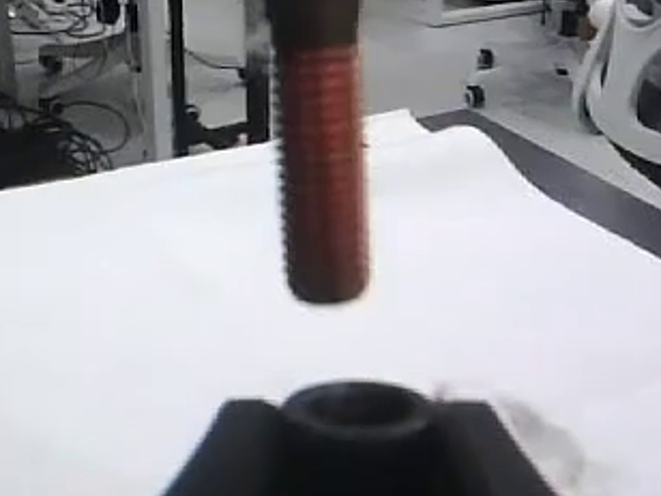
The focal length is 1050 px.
how far away is pixel (410, 91) from the camera in this shot Answer: 321.1 centimeters
Could you check which is nearer to the camera, pixel (46, 241) or pixel (114, 428)? Answer: Pixel (114, 428)
distance camera pixel (647, 404) Answer: 57.2 centimeters
Please report the distance between the lens and pixel (346, 372). Answer: 59.2 centimeters
